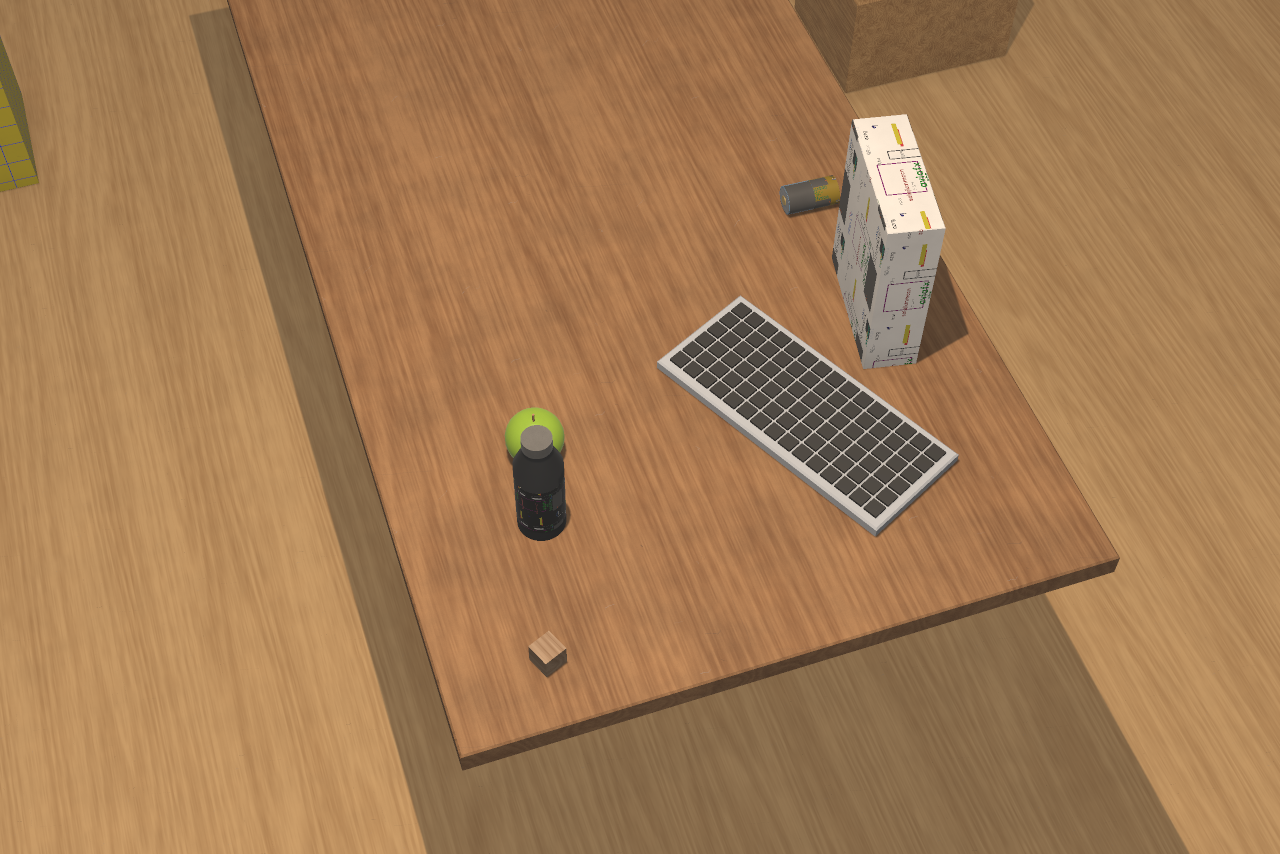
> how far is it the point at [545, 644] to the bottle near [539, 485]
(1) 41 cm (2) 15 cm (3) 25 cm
(2)
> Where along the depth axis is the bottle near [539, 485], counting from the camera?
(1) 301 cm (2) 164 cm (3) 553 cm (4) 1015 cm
(2)
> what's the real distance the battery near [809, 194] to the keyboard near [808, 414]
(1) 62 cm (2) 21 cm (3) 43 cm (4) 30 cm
(4)
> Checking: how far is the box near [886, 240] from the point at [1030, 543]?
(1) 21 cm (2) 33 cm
(2)
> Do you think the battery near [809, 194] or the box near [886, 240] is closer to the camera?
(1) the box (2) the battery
(1)
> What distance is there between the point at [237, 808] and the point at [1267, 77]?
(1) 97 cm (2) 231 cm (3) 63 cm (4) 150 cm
(2)
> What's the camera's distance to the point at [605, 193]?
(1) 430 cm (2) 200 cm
(2)
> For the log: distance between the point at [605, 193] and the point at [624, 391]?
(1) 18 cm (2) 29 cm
(2)
